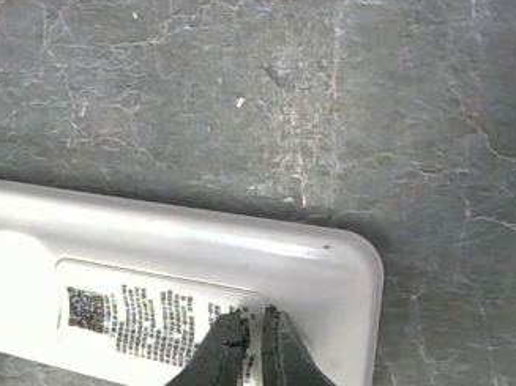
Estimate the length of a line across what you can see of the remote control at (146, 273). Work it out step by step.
True size ≈ 4.6 cm
Edge pixels: (130, 385), (156, 204)
Size in pixels = √((156 - 130)² + (385 - 204)²) = 183 px
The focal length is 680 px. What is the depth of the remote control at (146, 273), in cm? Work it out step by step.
Distance from the camera = focal length × true size / size in pixels = 680 × 4.6 / 183 = 17.1 cm
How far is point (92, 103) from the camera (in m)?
0.17
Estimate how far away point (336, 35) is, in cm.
14.9
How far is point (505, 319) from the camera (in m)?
0.15
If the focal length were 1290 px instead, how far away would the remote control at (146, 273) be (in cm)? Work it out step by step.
Distance from the camera = focal length × true size / size in pixels = 1290 × 4.6 / 183 = 32.4 cm
